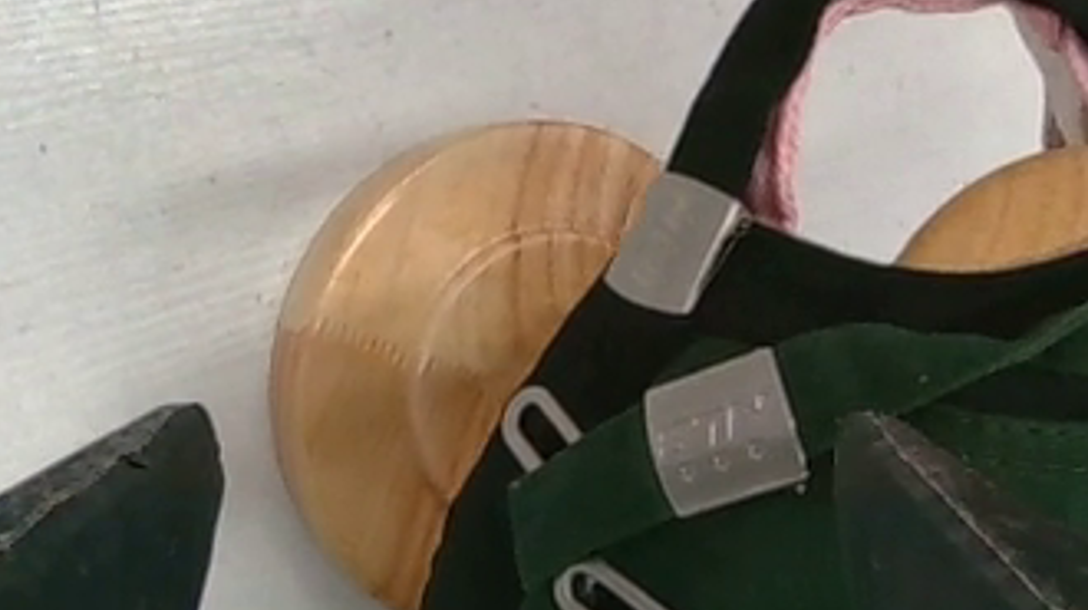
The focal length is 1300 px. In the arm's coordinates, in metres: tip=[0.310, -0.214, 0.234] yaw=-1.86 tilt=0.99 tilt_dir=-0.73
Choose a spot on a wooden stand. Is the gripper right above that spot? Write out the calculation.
Wooden stand: pixel (436, 285)
Going straight down, the gripper lands at: (95, 339)
Offset right in the image ~ 0.085 m
Offset up in the image ~ 0.014 m
Image right, in the arm's axes = (cos(yaw), sin(yaw)) = (cos(-1.86), sin(-1.86)) = (-0.285, -0.958)
Image up, in the arm's axes = (-sin(yaw), cos(yaw)) = (0.958, -0.285)
Move = offset right * image right + offset up * image up = 0.085 * (-0.285, -0.958) + 0.014 * (0.958, -0.285) = (-0.011, -0.085) m
Target = tip + move = (0.310, -0.214) + (-0.011, -0.085) = (0.299, -0.299) m
Distance to move = sqrt((-0.011)**2 + (-0.085)**2) = 0.086 m
Lined up (within 0.02 m)? 0.086 >= 0.02, so no
